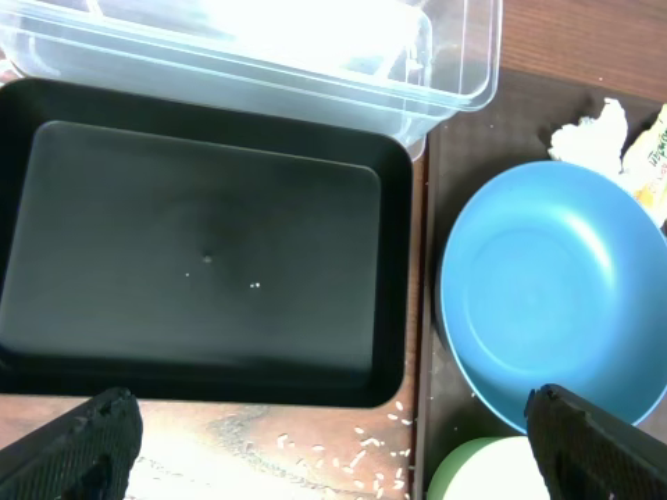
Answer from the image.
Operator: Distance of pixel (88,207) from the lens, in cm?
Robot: About 30.2 cm.
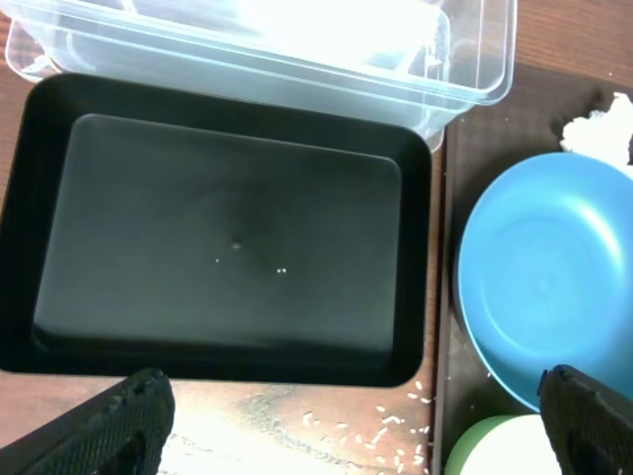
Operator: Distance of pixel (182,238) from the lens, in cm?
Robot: About 31.6 cm.
